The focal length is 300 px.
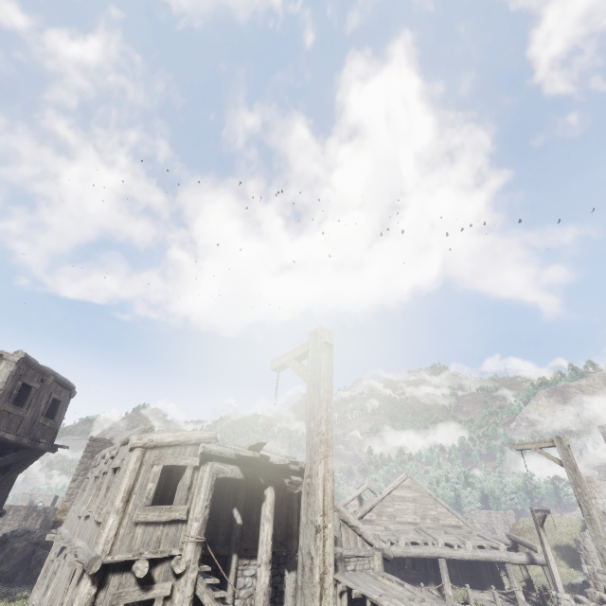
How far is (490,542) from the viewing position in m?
18.8

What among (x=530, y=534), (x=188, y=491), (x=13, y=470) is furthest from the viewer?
(x=530, y=534)

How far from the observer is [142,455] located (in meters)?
8.44

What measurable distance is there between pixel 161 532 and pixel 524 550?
115 feet

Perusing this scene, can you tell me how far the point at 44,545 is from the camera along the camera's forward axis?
1780 cm

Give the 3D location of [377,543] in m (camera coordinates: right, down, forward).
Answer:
(3.42, 11.03, 13.93)

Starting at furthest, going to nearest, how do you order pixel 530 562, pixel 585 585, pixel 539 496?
1. pixel 539 496
2. pixel 585 585
3. pixel 530 562

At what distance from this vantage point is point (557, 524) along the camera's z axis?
89.4 ft

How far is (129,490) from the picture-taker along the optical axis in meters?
7.91

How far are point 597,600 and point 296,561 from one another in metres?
19.0

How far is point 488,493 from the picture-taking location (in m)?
64.7

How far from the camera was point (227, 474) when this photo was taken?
30.6ft

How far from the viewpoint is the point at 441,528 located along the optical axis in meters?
20.0

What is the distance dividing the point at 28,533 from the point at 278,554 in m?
17.6

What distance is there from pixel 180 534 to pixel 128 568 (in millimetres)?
1289

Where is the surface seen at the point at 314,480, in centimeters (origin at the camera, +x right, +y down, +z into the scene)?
(14, 214, 365)

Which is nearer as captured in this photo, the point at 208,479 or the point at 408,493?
the point at 208,479

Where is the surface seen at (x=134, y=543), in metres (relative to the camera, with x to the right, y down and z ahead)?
(-4.20, 5.99, 7.57)

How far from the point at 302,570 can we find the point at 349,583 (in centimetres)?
1150

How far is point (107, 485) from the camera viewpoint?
8.91 meters

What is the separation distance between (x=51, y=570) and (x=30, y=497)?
87.6 m

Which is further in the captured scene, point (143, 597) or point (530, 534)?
point (530, 534)
